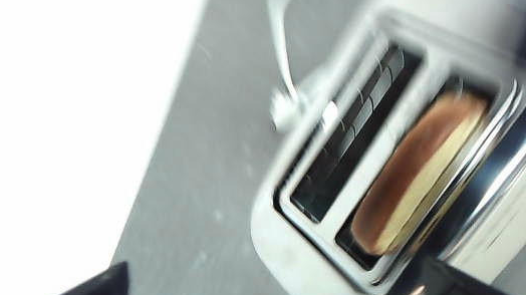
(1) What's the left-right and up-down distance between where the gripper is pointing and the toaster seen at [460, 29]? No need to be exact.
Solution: Right 11 cm; up 6 cm.
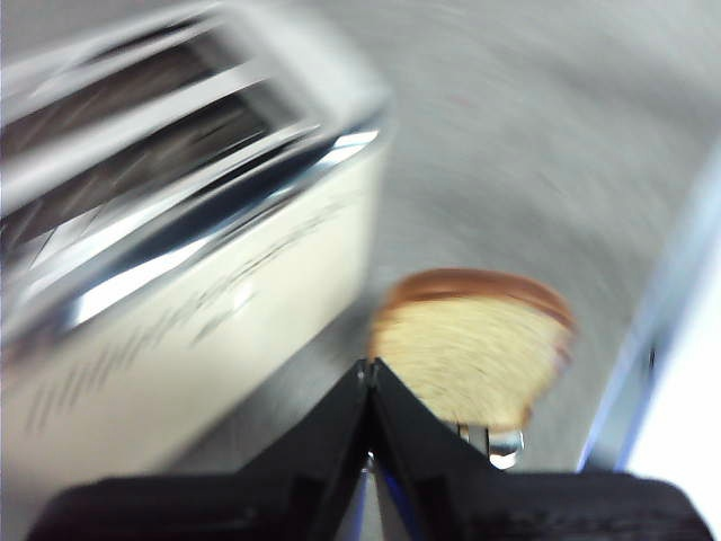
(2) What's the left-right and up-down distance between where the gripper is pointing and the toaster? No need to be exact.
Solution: Left 8 cm; up 2 cm.
